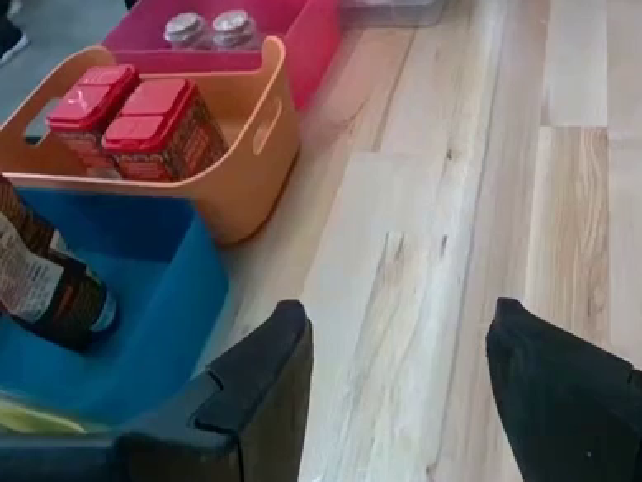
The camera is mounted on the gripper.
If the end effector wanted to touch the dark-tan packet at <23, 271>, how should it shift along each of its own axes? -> 19.5 centimetres to the left, 6.7 centimetres down, 18.0 centimetres forward.
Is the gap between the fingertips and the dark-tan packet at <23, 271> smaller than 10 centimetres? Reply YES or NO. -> NO.
